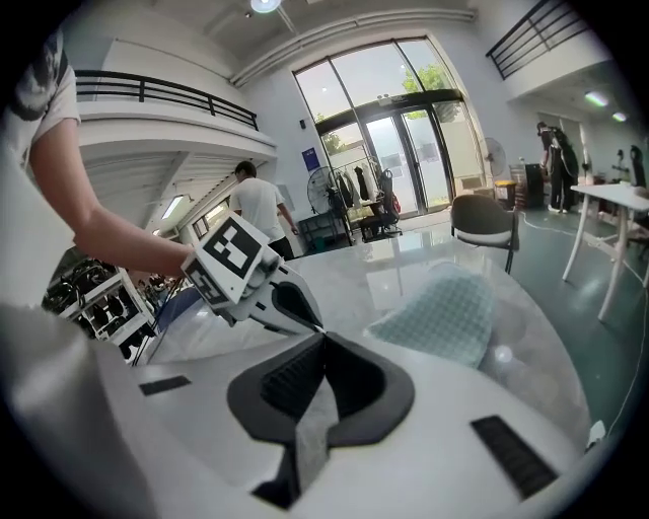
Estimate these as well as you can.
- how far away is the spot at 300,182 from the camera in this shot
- 3.218 m, roughly.
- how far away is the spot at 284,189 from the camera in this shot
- 3.297 m, roughly.
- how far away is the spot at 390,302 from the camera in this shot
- 0.273 m, roughly.
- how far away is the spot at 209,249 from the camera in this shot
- 0.123 m, roughly.
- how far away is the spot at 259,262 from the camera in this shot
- 0.163 m, roughly.
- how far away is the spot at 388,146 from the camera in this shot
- 2.684 m, roughly.
